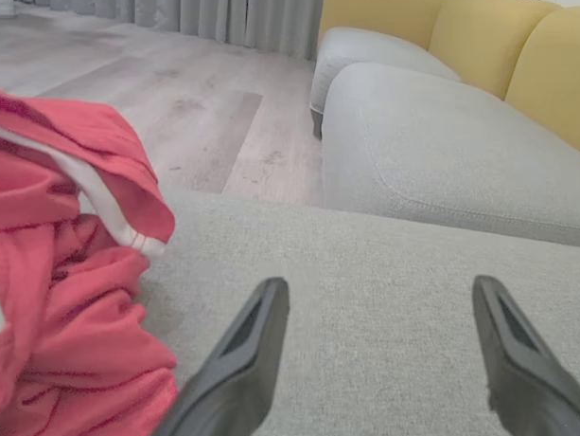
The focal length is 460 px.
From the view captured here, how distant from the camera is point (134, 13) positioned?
3.580m

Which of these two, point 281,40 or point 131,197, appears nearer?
point 131,197

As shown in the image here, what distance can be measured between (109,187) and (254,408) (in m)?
0.200

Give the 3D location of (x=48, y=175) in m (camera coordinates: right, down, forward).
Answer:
(-0.107, -0.018, 0.233)

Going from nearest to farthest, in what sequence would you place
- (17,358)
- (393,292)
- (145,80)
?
(17,358) < (393,292) < (145,80)

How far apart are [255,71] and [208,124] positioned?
1.192m

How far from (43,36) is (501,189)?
2733 mm

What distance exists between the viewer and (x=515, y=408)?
7.3cm

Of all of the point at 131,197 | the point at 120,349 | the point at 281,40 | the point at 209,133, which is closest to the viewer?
the point at 120,349

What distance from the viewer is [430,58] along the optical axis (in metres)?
2.066

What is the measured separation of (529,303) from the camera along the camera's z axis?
31.7 centimetres

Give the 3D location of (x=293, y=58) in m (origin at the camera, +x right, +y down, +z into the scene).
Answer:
(0.043, -1.156, 3.515)

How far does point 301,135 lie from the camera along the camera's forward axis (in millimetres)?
1911

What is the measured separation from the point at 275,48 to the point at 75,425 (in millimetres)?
3690

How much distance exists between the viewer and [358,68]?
1444 mm

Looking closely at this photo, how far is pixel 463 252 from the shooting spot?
39.2 cm

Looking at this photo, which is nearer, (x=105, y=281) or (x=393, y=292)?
(x=105, y=281)

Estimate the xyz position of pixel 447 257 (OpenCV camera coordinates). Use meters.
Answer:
(0.134, 0.033, 0.379)

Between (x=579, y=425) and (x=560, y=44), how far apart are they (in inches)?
59.58

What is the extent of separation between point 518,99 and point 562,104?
11.57 inches

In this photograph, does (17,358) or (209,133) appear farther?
(209,133)

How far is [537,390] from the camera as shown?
0.216 ft

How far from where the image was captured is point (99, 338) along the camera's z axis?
206mm
